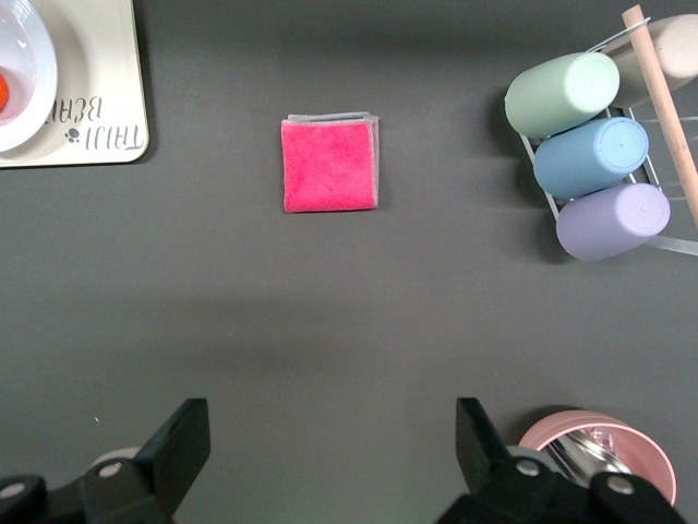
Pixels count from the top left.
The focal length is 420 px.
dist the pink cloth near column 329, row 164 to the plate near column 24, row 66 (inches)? Between the pink cloth and the plate, the distance is 16 inches.
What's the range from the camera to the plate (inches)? The distance between the camera and the plate comes out to 21 inches.
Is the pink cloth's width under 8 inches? yep
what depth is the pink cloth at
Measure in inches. The camera sees the pink cloth at a depth of 21 inches.
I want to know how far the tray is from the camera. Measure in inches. The distance between the lens and the tray is 22 inches.
